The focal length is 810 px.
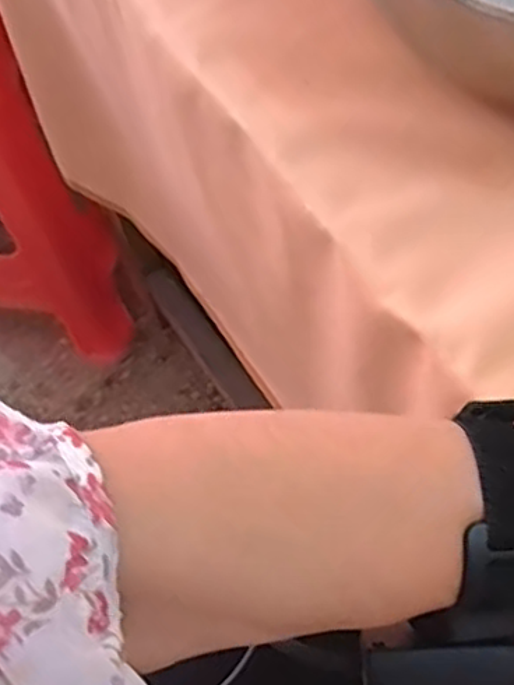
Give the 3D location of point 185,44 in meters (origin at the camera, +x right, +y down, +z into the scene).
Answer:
(-0.038, -0.174, 0.514)

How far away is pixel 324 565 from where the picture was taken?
217mm

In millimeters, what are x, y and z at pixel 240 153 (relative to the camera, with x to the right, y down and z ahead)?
(-6, -105, 482)

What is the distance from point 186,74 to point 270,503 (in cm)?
36.0

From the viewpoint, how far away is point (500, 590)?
22.8cm

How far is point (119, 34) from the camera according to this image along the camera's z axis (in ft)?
1.94

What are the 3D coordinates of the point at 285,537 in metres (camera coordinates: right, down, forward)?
(0.008, 0.052, 0.213)

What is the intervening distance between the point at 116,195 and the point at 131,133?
0.15 metres

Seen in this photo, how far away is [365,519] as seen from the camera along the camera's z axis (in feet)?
0.72

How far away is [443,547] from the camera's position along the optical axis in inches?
8.80

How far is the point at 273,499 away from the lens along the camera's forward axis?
21.3 centimetres

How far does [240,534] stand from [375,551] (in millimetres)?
39

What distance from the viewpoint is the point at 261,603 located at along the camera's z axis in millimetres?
219

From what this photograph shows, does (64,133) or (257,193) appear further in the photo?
(64,133)

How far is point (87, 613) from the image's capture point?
0.620 feet

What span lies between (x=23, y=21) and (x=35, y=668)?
783 mm

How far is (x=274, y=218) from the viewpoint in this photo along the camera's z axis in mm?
488

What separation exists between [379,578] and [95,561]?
7.8cm

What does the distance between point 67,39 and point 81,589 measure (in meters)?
0.65
